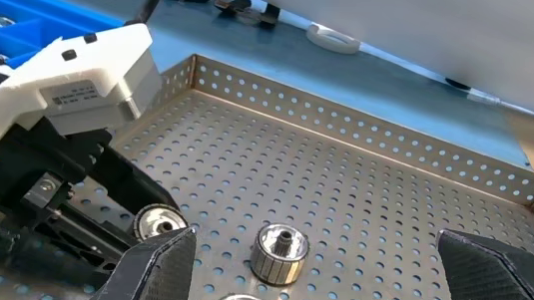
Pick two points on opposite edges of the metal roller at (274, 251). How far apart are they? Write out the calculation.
True size ≈ 3.4 cm
Edges: (253, 244), (304, 263)
Size in the image = √((304 − 253)² + (263 − 244)²) = 54 px
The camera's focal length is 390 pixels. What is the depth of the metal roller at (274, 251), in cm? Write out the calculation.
Depth = focal length × true size ÷ size in the image = 390 × 3.4 ÷ 54 = 24.6 cm
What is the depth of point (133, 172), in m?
0.241
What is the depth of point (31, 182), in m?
0.181
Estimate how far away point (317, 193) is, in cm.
34.9
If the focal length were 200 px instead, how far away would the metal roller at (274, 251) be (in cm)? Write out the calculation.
Depth = focal length × true size ÷ size in the image = 200 × 3.4 ÷ 54 = 12.6 cm
